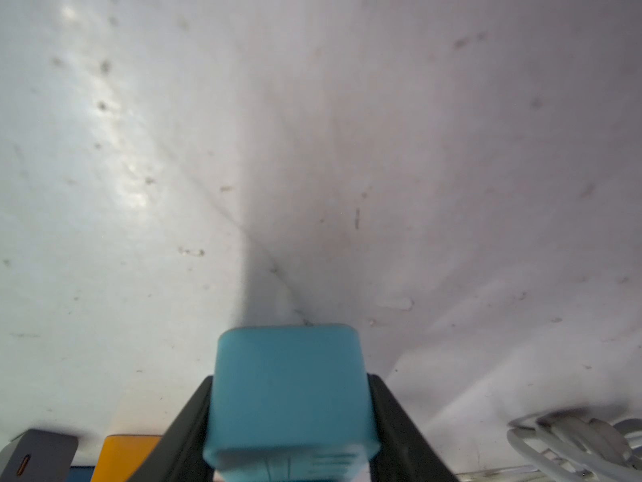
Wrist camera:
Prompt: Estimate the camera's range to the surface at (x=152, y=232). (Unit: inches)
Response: The camera is 2.3 inches from the surface at (x=152, y=232).

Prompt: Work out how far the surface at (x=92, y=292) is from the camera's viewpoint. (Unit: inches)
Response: That's 2.7 inches.

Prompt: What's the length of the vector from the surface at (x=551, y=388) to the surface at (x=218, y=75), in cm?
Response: Somewhere around 19.2 centimeters.

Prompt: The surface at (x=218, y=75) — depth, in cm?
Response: I'd estimate 4.1 centimeters.

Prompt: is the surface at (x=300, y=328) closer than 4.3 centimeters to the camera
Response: No.

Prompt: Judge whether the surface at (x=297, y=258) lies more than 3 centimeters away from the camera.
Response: Yes.

